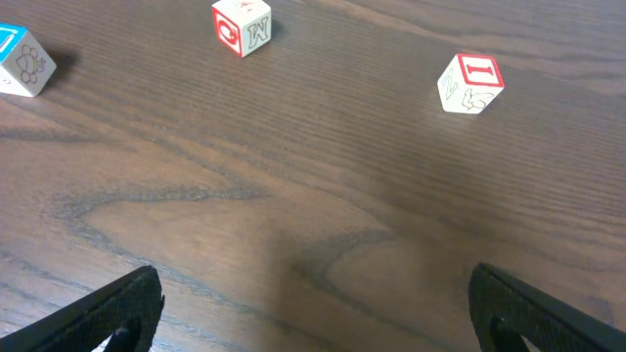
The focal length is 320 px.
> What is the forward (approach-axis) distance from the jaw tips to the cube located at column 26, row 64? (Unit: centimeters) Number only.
13.2
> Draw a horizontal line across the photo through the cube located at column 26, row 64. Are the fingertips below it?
yes
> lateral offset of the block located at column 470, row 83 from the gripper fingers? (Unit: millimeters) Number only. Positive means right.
108
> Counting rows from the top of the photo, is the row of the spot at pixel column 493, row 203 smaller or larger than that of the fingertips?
smaller
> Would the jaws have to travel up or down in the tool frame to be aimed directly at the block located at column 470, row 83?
up
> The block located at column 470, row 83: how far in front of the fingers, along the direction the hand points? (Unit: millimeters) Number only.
148
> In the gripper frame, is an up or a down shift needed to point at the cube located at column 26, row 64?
up
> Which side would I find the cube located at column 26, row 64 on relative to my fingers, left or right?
left
